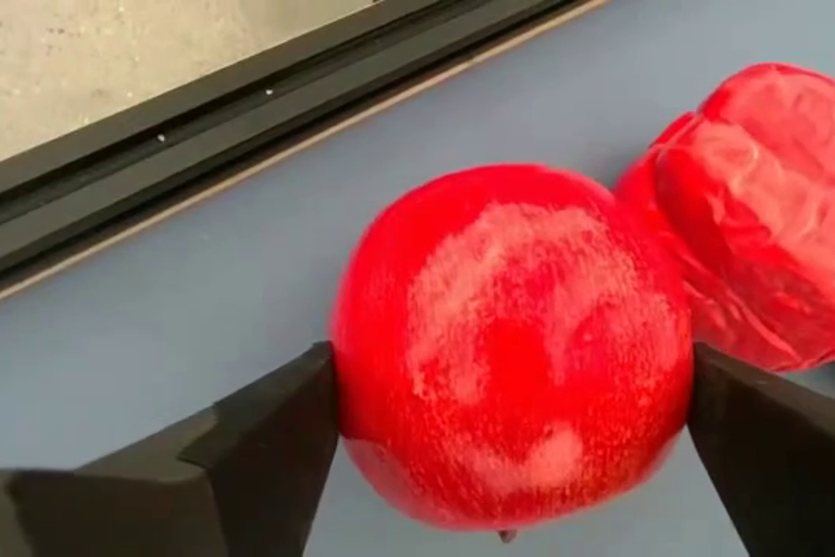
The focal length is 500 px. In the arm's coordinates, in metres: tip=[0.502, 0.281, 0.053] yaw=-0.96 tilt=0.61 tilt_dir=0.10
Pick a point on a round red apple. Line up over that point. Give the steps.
Round red apple: at (511, 344)
Going straight down, the gripper lands at: (511, 370)
Error right in the image ≈ -0.010 m
Error up in the image ≈ 0.005 m
Image right, in the arm's axes = (cos(yaw), sin(yaw)) = (cos(-0.96), sin(-0.96)) = (0.574, -0.819)
Image up, in the arm's axes = (-sin(yaw), cos(yaw)) = (0.819, 0.574)
Move = error right × image right + error up × image up = -0.010 × (0.574, -0.819) + 0.005 × (0.819, 0.574) = (-0.002, 0.011) m
New position = tip + move = (0.502, 0.281) + (-0.002, 0.011) = (0.500, 0.292) m
Length of the move = √((-0.002)² + 0.011²) = 0.011 m
Lined up before the move (within 0.02 m)? 0.011 < 0.02, so yes
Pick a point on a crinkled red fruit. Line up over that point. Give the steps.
Crinkled red fruit: at (801, 209)
Going straight down, the gripper lands at: (511, 370)
Error right in the image ≈ 0.069 m
Error up in the image ≈ 0.039 m
Image right, in the arm's axes = (cos(yaw), sin(yaw)) = (cos(-0.96), sin(-0.96)) = (0.574, -0.819)
Image up, in the arm's axes = (-sin(yaw), cos(yaw)) = (0.819, 0.574)
Move = error right × image right + error up × image up = 0.069 × (0.574, -0.819) + 0.039 × (0.819, 0.574) = (0.072, -0.034) m
New position = tip + move = (0.502, 0.281) + (0.072, -0.034) = (0.574, 0.247) m
Length of the move = √(0.072² + (-0.034)²) = 0.080 m
Lined up before the move (within 0.02 m)? 0.080 ≥ 0.02, so no
